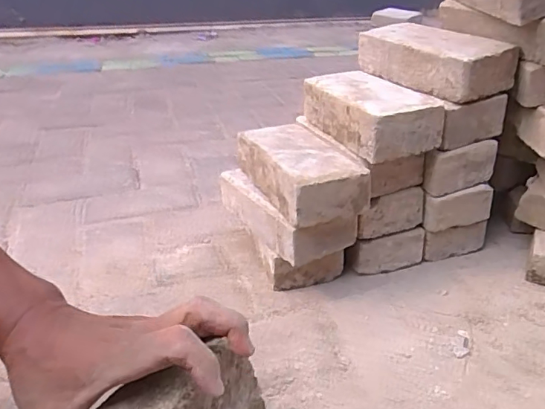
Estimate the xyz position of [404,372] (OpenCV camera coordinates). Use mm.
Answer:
(155, 198, 552)

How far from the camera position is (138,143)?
117.4 cm

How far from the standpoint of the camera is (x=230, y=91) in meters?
1.551

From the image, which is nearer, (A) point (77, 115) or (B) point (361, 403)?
(B) point (361, 403)

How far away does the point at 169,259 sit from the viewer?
2.494 ft

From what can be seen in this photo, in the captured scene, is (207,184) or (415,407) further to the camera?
(207,184)

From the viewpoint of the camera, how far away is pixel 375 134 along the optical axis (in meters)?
0.574

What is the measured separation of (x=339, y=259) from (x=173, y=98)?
956 millimetres

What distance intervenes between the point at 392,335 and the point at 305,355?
0.371 ft

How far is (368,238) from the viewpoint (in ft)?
2.214

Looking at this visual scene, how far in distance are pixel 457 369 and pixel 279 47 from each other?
1.754 m

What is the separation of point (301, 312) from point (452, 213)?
259mm

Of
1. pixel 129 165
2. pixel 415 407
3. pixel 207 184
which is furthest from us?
pixel 129 165

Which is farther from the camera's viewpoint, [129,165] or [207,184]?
[129,165]

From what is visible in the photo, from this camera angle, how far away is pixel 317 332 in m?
0.612

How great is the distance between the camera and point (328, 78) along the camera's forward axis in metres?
0.714

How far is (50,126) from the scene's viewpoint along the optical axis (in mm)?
1276

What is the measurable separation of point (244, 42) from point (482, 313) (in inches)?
74.65

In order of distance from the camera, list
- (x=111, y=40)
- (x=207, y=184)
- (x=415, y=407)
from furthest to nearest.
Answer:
1. (x=111, y=40)
2. (x=207, y=184)
3. (x=415, y=407)

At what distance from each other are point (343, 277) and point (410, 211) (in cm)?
13.5

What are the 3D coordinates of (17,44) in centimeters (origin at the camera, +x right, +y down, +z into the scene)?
(-104.8, -65.8, 212.6)

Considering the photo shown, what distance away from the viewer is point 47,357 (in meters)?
0.303

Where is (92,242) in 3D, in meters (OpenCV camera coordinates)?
(-0.294, 0.064, 0.826)
